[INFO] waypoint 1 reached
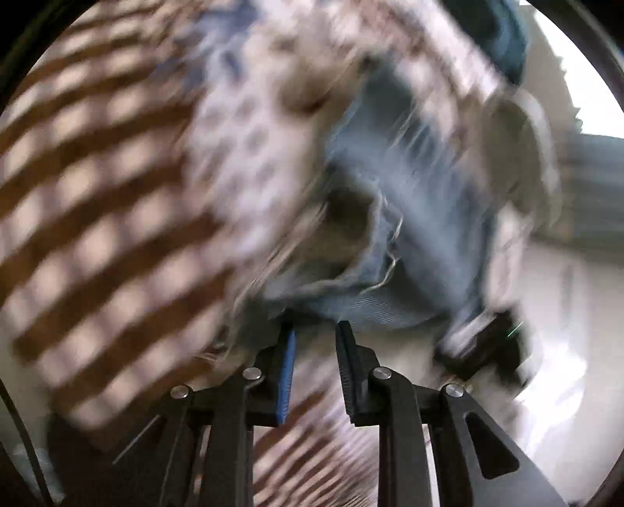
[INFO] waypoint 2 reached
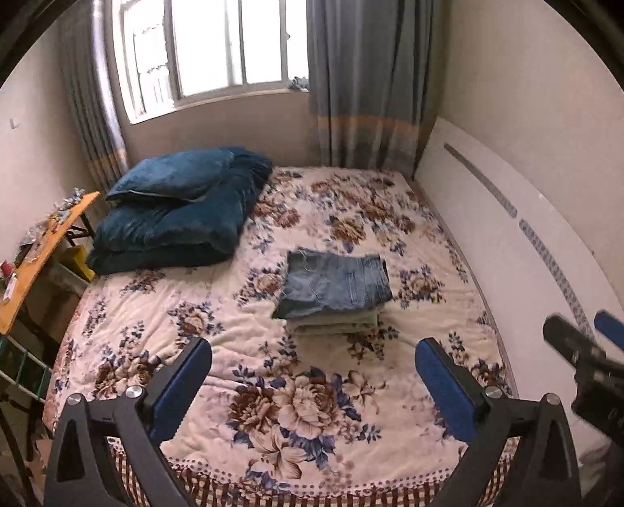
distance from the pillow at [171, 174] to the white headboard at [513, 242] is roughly 148 cm
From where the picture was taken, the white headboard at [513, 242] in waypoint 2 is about 74 cm away.
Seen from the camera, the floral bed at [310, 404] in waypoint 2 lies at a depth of 59 cm.
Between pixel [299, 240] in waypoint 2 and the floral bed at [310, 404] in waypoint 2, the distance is 66 cm.
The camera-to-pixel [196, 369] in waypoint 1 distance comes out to 11 cm.
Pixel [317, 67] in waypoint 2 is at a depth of 119 cm.
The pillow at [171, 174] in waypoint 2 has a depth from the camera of 98 cm.
